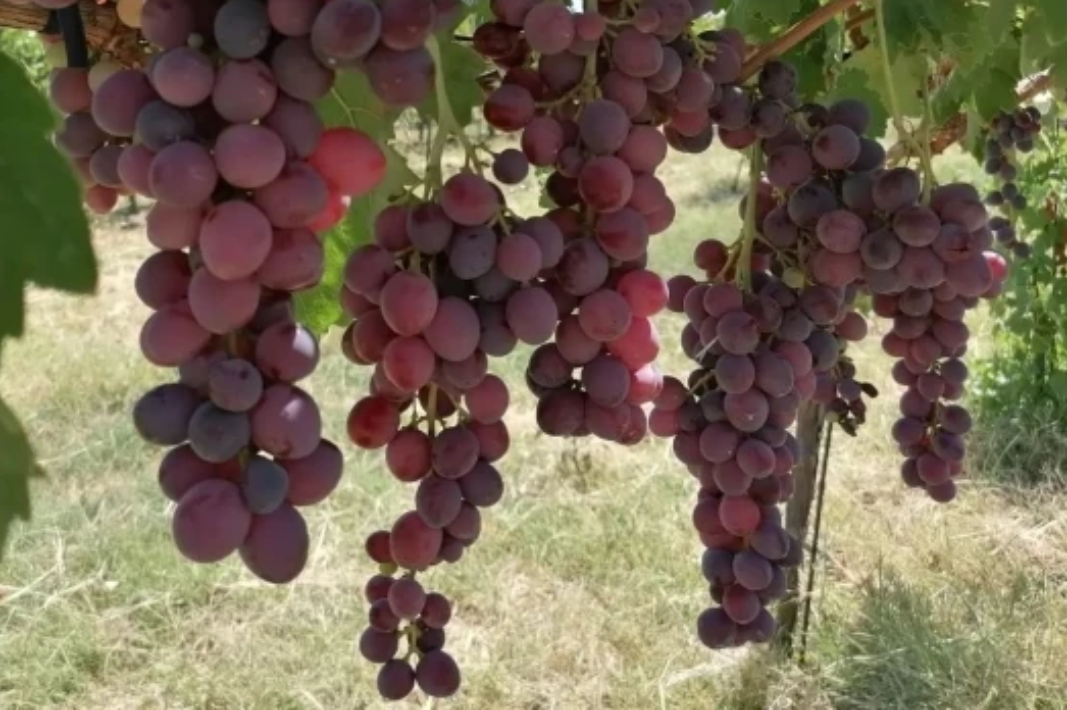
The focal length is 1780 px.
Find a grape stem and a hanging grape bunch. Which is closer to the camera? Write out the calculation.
Grape stem: pixel (890, 78), depth: about 79.2 cm
Hanging grape bunch: pixel (439, 396), depth: about 66.4 cm
Compare the depths: 66.4 < 79.2
Answer: hanging grape bunch
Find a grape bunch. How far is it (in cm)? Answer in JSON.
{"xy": [239, 109], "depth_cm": 49.5}
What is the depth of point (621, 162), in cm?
65.1
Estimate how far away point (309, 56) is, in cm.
49.6
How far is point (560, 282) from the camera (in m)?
0.650
